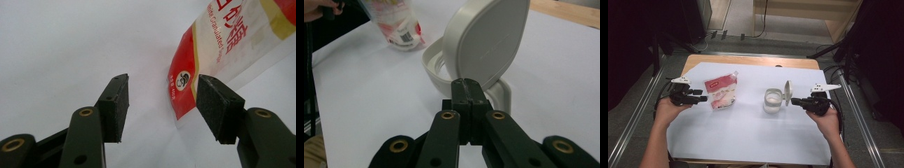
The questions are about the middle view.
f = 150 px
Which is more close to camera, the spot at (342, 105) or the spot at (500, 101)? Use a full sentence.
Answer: When the spot at (342, 105) and the spot at (500, 101) are compared by distance to the camera, the closer is the spot at (500, 101).
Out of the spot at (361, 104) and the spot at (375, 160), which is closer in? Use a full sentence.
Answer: For the spot at (361, 104) versus the spot at (375, 160), closer to the camera is the spot at (375, 160).
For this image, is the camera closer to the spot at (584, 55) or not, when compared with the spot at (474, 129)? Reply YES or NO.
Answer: NO
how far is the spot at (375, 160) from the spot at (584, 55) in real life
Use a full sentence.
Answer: The real-world distance between the spot at (584, 55) and the spot at (375, 160) is approximately 32 cm.
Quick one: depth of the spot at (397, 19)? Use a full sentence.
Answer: Looking through the camera, the spot at (397, 19) is about 29 cm away.
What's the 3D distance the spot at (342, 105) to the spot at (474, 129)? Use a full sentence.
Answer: Measured in 3D, the distance from the spot at (342, 105) to the spot at (474, 129) is 34 cm.
